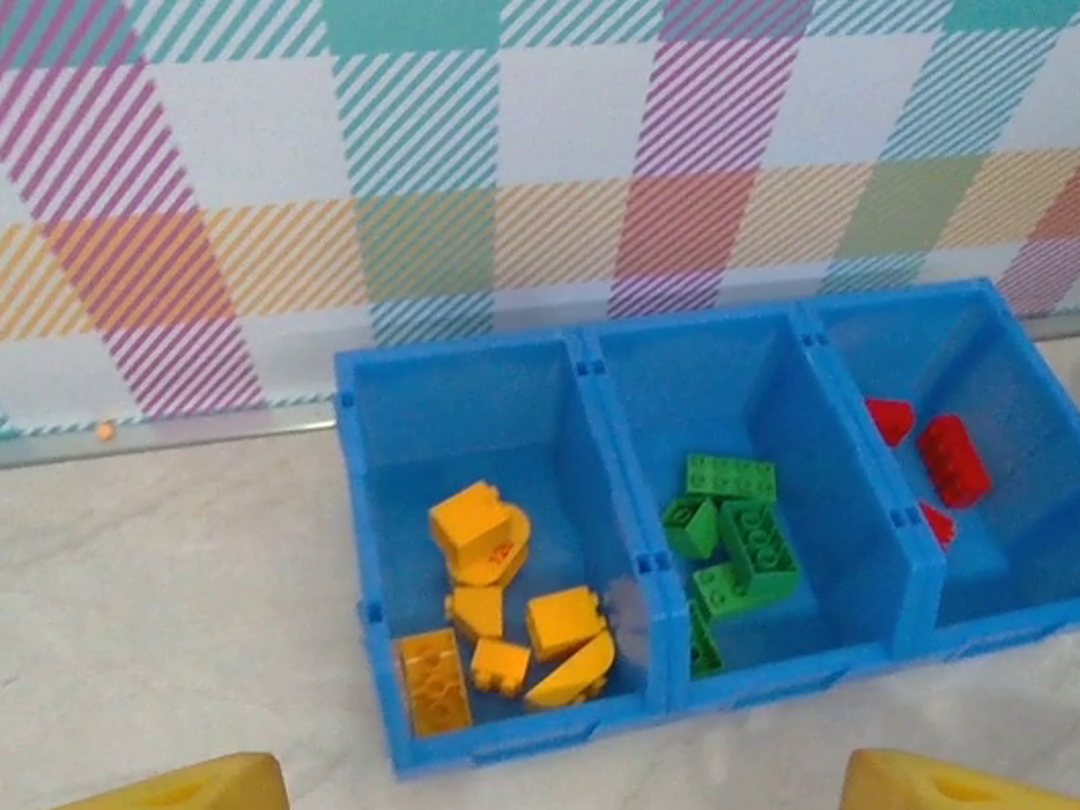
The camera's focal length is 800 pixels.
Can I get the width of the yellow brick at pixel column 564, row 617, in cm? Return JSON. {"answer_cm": 4.4}
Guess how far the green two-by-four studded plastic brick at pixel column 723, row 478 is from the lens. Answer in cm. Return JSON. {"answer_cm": 56.1}
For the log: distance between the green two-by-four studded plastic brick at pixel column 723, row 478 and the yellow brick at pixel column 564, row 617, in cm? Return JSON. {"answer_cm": 15.8}
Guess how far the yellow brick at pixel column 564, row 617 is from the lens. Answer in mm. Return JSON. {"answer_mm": 491}
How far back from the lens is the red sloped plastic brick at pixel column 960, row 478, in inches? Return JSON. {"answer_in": 22.7}
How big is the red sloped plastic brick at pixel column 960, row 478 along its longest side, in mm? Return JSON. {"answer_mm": 68}
